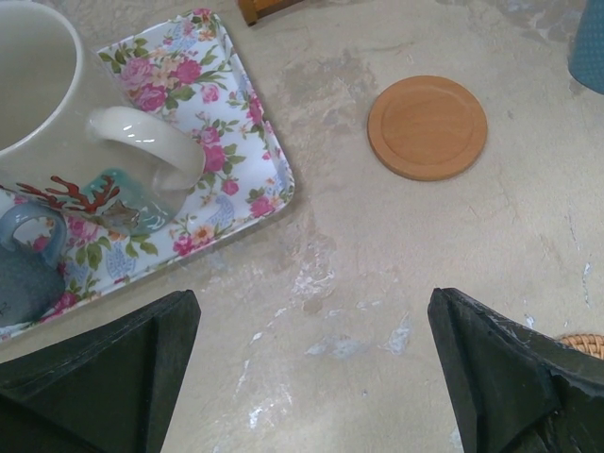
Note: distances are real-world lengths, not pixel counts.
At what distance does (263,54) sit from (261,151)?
3.83 inches

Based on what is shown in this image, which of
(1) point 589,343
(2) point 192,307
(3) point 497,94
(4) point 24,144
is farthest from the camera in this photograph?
(3) point 497,94

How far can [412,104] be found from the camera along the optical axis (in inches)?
12.28

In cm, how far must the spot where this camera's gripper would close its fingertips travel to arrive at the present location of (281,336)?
14.1

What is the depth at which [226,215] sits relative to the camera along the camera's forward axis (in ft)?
1.025

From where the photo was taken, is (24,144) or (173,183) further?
(173,183)

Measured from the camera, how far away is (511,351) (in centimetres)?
8.3

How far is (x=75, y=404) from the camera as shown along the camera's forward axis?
84mm

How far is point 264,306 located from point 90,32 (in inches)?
12.49

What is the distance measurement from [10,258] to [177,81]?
0.621 ft

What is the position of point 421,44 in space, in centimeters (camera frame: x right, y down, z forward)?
(10.1, -15.3, 33.4)

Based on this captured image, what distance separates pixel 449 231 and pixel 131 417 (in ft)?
0.769

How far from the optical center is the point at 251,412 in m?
0.267

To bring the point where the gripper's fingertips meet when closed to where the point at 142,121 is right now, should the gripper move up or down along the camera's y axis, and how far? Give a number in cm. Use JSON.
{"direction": "up", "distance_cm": 7.7}

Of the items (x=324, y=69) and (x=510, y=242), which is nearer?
(x=510, y=242)

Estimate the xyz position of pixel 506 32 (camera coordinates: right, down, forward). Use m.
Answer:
(0.171, -0.162, 0.324)

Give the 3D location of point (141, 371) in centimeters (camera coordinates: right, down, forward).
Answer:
(-4.2, 3.8, 11.0)

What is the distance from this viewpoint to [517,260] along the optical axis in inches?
10.48

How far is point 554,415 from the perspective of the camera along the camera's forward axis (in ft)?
0.216

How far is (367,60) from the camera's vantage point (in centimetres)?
33.8

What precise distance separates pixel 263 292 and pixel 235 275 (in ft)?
0.082

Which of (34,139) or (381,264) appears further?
(381,264)

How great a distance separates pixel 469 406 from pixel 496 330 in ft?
0.093

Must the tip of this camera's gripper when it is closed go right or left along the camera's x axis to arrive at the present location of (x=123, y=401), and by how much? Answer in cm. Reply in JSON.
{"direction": "left", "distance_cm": 4.8}

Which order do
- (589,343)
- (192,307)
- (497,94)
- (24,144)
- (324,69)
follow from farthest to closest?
(324,69)
(497,94)
(589,343)
(24,144)
(192,307)

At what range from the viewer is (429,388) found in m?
0.252

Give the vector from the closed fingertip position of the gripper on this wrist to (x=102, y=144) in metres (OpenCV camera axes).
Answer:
(-0.107, -0.068, 0.068)
